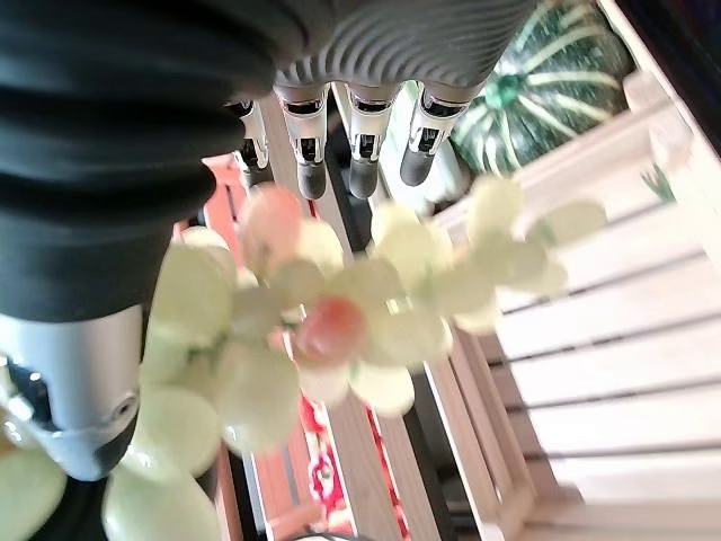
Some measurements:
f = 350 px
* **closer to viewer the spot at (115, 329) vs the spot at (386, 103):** The spot at (115, 329)
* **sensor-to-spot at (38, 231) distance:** 1.9 inches
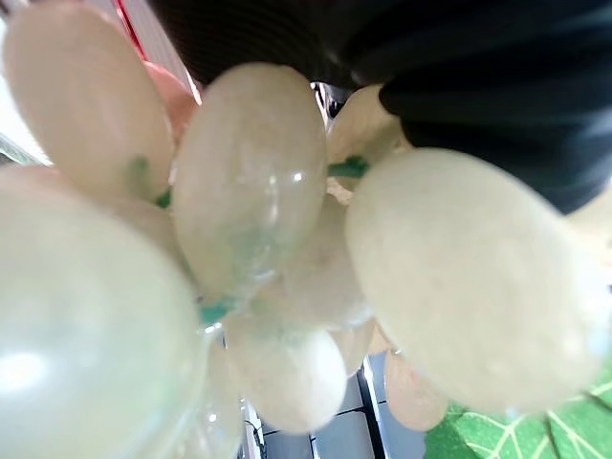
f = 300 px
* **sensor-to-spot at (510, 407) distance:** 2.1 inches
